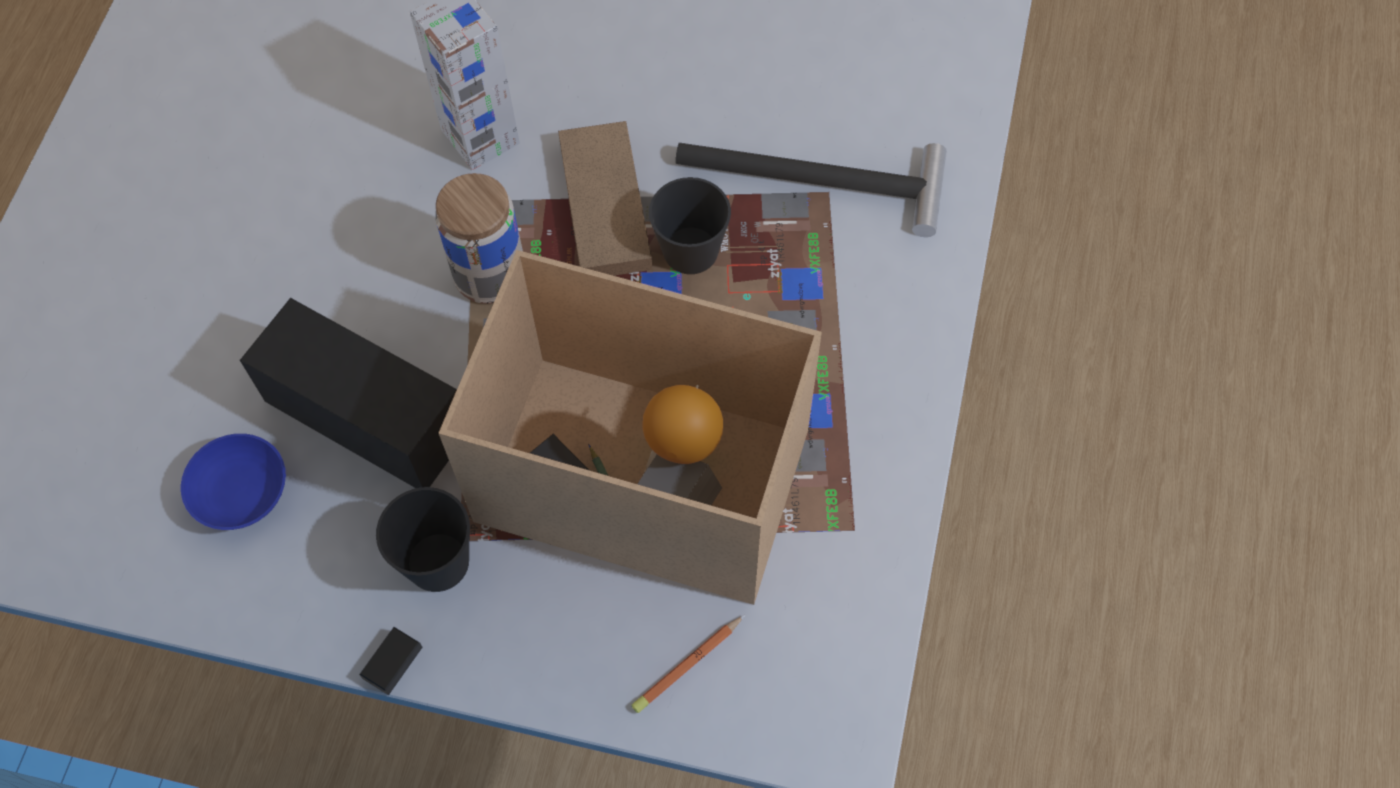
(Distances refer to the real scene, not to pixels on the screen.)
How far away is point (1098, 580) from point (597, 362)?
113.5 cm

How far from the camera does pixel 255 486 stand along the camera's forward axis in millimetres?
1569

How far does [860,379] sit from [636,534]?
0.334 m

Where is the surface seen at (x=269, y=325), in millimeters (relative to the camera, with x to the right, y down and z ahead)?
(-438, -70, 1542)

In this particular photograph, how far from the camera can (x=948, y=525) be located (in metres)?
2.433

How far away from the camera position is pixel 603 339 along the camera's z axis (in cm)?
153.9

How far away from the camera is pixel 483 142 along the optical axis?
5.620 feet

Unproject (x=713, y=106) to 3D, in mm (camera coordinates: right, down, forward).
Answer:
(16, -338, 1780)

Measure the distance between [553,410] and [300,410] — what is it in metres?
0.260

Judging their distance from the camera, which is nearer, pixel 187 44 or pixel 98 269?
pixel 98 269

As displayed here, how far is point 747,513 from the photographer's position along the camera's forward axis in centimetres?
155.2

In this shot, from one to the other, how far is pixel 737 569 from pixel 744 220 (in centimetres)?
45.6

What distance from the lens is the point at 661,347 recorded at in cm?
151.5

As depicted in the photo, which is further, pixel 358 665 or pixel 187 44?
pixel 187 44

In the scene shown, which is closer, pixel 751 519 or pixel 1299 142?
pixel 751 519

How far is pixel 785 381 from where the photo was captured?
149.8cm

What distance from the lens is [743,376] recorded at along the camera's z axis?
59.69 inches
